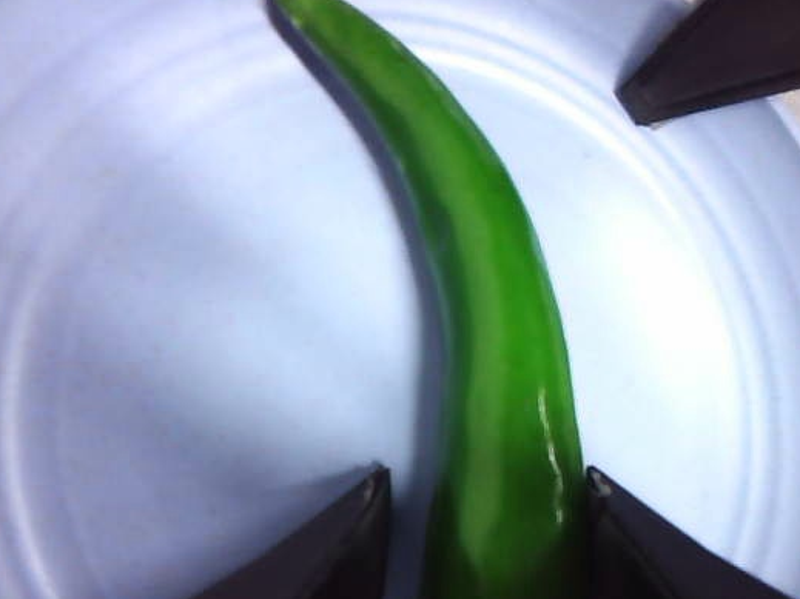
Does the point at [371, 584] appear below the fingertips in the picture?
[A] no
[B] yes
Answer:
B
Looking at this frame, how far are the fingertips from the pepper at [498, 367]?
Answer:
2.4 centimetres.
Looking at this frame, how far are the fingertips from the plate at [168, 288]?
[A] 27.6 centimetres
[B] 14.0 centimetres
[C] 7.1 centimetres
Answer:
C
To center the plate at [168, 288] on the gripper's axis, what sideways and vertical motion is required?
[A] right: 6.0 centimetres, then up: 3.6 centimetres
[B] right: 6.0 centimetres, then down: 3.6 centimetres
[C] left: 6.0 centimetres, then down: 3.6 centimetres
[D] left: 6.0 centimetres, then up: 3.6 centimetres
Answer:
D
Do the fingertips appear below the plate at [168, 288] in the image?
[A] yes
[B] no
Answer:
A
